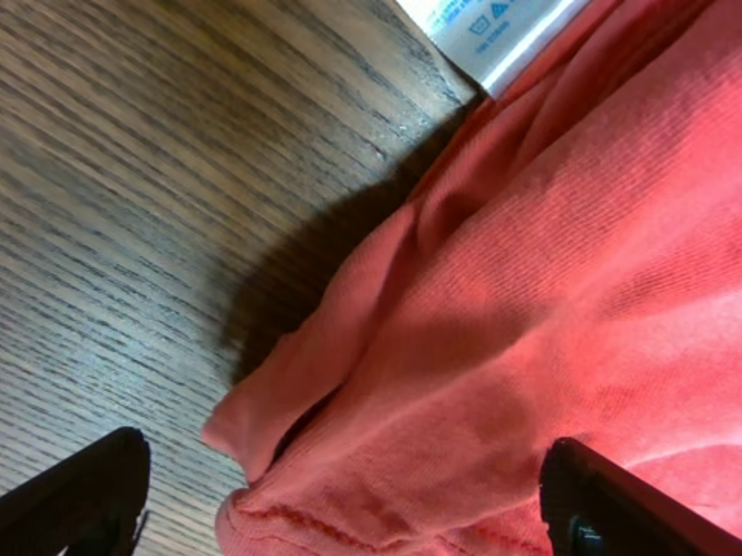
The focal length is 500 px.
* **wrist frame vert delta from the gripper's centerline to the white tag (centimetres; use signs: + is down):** -7.2
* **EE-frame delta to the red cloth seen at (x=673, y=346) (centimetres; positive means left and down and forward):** -7.7, -0.6, 2.8
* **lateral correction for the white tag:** right
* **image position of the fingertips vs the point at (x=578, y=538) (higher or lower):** higher
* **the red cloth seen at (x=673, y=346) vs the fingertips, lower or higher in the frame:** higher
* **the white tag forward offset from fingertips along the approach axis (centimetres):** 3.7
